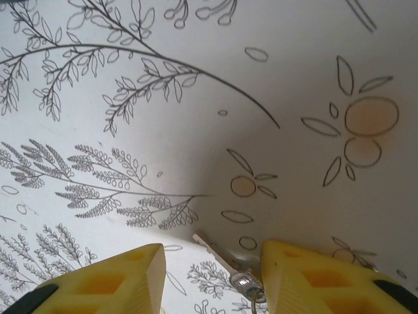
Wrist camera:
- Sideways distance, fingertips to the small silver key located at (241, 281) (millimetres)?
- Right by 11 mm
